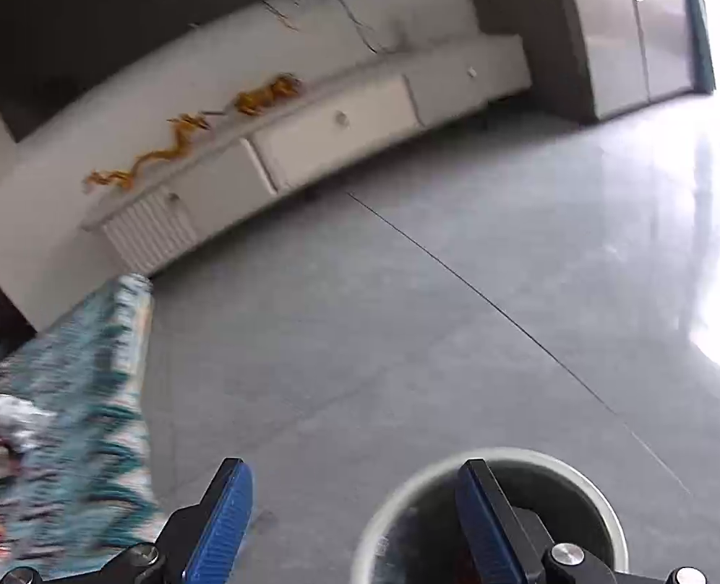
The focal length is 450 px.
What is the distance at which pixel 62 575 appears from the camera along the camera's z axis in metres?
0.199

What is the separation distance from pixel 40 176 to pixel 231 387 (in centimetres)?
122.2

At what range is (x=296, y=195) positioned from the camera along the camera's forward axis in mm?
1790

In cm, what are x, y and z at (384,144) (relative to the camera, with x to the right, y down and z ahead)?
(9.0, -55.9, 160.9)

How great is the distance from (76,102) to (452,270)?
1465 millimetres

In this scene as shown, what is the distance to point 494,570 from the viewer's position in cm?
7.7

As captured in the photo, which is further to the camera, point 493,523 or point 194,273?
point 194,273

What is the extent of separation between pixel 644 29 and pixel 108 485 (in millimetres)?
2194

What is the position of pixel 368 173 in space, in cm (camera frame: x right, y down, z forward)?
(3.3, -47.4, 173.5)

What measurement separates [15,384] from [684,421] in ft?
3.334

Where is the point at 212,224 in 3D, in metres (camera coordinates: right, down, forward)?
(-0.512, -0.246, 1.498)

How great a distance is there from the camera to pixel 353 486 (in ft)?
2.357

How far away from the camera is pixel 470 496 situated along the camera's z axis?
0.100m

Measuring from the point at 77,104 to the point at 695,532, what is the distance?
207.4 cm

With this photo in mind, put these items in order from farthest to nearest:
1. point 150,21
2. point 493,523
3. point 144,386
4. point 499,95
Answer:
point 499,95 > point 150,21 > point 144,386 > point 493,523

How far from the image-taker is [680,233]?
931mm

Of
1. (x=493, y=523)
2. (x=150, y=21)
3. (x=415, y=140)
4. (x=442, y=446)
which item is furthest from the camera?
(x=415, y=140)

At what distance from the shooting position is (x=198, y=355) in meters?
1.183

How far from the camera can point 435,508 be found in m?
0.417

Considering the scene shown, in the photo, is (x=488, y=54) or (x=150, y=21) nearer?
(x=150, y=21)

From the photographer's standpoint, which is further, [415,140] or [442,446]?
[415,140]

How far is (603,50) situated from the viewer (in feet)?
4.461

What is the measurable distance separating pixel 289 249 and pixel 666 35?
1.941 m
